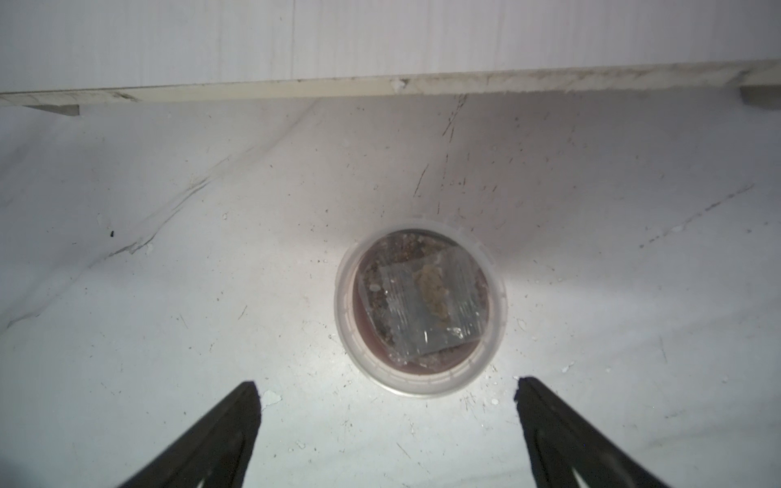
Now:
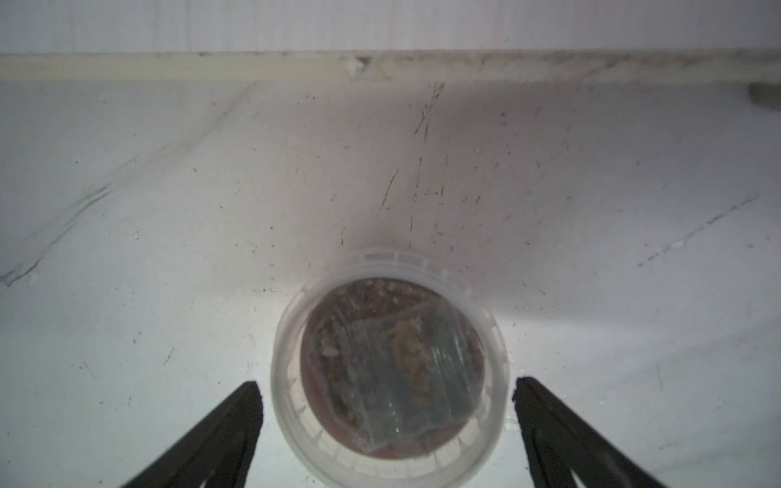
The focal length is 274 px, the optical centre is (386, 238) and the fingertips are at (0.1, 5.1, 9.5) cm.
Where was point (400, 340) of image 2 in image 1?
[426, 278]
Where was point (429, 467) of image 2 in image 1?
[444, 378]
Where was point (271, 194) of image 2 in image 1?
[328, 184]
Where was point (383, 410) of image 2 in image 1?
[412, 332]
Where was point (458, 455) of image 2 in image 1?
[467, 368]
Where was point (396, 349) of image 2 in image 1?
[423, 286]
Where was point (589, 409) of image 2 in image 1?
[595, 376]
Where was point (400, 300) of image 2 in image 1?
[427, 249]
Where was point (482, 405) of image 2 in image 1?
[486, 332]
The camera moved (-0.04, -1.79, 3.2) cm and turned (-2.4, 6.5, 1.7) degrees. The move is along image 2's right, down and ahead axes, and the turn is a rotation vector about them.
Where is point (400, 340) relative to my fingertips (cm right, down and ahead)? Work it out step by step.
In image 1: (426, 278)
Lens distortion: small
With the camera's turn undone = (426, 278) rotated by (2.4, -6.5, -1.7) degrees = (395, 265)
Parallax in y = 265 − 340 = -75 px
Pixels from centre = 265 − 238 = 27 px
Depth = (focal length × move down − pixels from centre × move ahead) / parallax = (274 × (-1.79) − 27 × 3.2) / (-75) = (-490.46 − 86.4) / (-75) = -576.86 / (-75) = 7.7 cm
Right of the camera ≈ 0.4 cm
Down from the camera ≈ 2.7 cm
Offset = (right, down, depth) − fingertips = (0.4, 2.7, 7.7) − (0.1, 5.1, 9.5) = (0.3, -2.4, -1.8) cm
Between the fingers? no
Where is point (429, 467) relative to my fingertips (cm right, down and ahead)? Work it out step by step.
In image 1: (444, 378)
Lens distortion: small
With the camera's turn undone = (444, 378) rotated by (2.4, -6.5, -1.7) degrees = (415, 360)
Parallax in y = 360 − 467 = -107 px
Pixels from centre = 360 − 238 = 122 px
Depth = (focal length × move down − pixels from centre × move ahead) / parallax = (274 × (-1.79) − 122 × 3.2) / (-107) = (-490.46 − 390.4) / (-107) = -880.86 / (-107) = 8.2 cm
Right of the camera ≈ 1.3 cm
Down from the camera ≈ 6.4 cm
Offset = (right, down, depth) − fingertips = (1.3, 6.4, 8.2) − (0.1, 5.1, 9.5) = (1.2, 1.3, -1.3) cm
Between the fingers? yes
